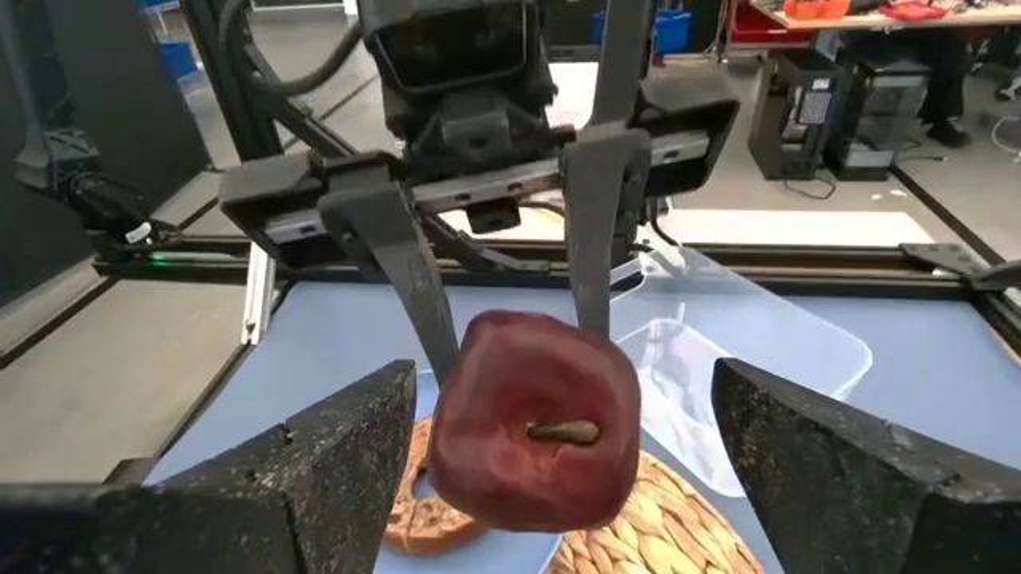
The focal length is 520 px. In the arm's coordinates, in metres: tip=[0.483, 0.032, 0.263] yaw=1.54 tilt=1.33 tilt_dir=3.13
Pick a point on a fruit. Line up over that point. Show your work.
Fruit: pixel (535, 423)
Where the gripper would land: (565, 455)
Offset right in the image ≈ -0.006 m
Offset up in the image ≈ 0.008 m
Image right, in the arm's axes = (cos(yaw), sin(yaw)) = (cos(1.54), sin(1.54)) = (0.031, 1.000)
Image up, in the arm's axes = (-sin(yaw), cos(yaw)) = (-1.000, 0.031)
Move = offset right × image right + offset up × image up = -0.006 × (0.031, 1.000) + 0.008 × (-1.000, 0.031) = (-0.008, -0.006) m
Target = tip + move = (0.483, 0.032) + (-0.008, -0.006) = (0.475, 0.026) m
Length of the move = √((-0.008)² + (-0.006)²) = 0.010 m
Lined up before moving (within 0.02 m)? 0.010 < 0.02, so yes
